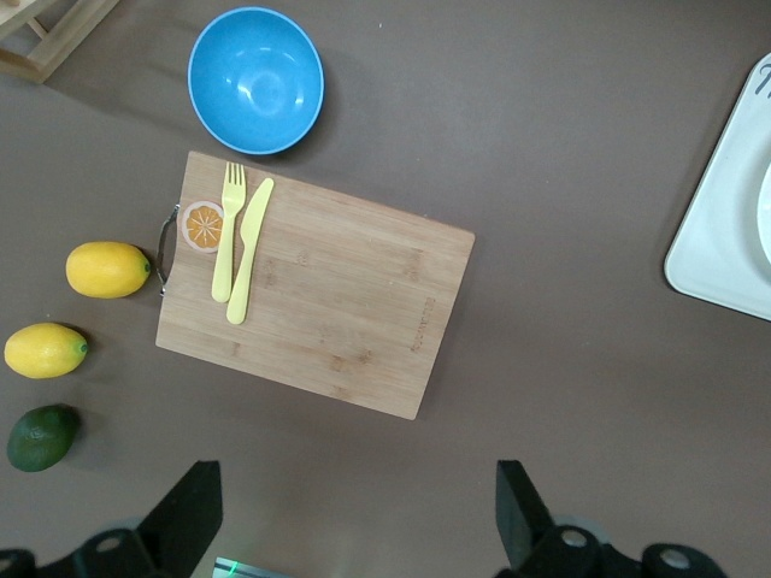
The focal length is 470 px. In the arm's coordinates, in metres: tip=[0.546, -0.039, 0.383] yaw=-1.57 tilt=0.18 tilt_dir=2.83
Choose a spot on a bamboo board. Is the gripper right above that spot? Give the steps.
Bamboo board: pixel (317, 296)
Spot straight below the gripper: (399, 262)
Error right in the picture ≈ -0.096 m
Error up in the picture ≈ -0.041 m
Picture right, in the arm's axes = (cos(yaw), sin(yaw)) = (cos(-1.57), sin(-1.57)) = (0.001, -1.000)
Picture up, in the arm's axes = (-sin(yaw), cos(yaw)) = (1.000, 0.001)
Move = error right * picture right + error up * picture up = -0.096 * (0.001, -1.000) + (-0.041) * (1.000, 0.001) = (-0.041, 0.096) m
Target = tip + move = (0.546, -0.039) + (-0.041, 0.096) = (0.505, 0.057) m
Length of the move = sqrt((-0.041)^2 + 0.096^2) = 0.104 m
Lined up (within 0.02 m)? 0.104 >= 0.02, so no
